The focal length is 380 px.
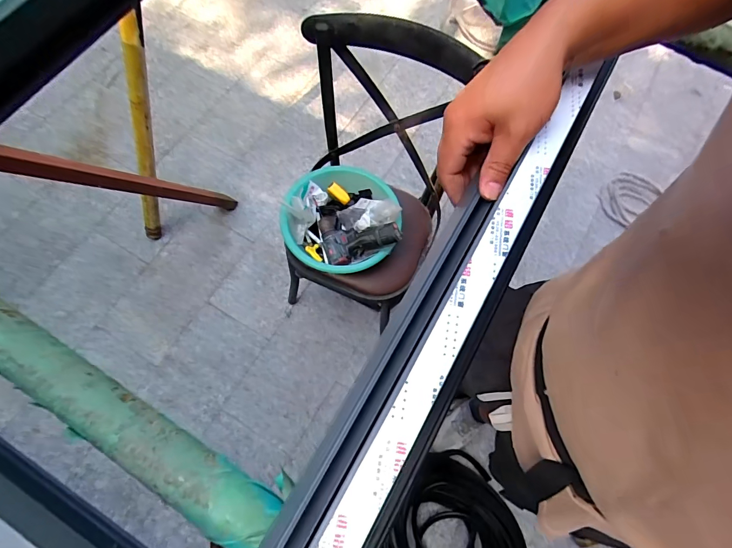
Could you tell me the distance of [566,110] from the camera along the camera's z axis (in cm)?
38.4

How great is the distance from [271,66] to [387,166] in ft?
3.556

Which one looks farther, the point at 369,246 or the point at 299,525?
the point at 369,246

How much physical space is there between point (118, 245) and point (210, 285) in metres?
0.472

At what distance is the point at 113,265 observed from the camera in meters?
1.619

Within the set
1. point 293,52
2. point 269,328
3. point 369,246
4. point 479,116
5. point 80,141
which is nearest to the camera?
point 479,116

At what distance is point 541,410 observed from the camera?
15.98 inches

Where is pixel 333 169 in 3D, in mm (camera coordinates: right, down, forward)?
(-94, -303, 1105)

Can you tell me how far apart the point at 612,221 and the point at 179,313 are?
2.008 metres

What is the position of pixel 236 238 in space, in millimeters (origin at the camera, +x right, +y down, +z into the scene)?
(-573, -158, 1692)

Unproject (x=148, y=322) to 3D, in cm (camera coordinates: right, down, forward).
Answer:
(-86.7, 19.5, 153.0)

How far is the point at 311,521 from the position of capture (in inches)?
10.93

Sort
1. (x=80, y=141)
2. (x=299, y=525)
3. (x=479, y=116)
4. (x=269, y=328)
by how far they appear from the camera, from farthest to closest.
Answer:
1. (x=80, y=141)
2. (x=269, y=328)
3. (x=479, y=116)
4. (x=299, y=525)

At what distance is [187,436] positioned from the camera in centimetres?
35.9

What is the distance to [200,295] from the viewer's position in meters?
1.574

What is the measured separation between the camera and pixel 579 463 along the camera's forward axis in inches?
13.46

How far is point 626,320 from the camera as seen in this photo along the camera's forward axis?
291mm

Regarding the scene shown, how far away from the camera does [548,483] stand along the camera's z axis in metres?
0.394

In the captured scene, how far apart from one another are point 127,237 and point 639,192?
7.939ft

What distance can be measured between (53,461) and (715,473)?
2.359ft

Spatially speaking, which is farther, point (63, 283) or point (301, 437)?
point (63, 283)

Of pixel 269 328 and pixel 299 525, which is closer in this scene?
pixel 299 525

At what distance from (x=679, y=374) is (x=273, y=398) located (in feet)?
4.446
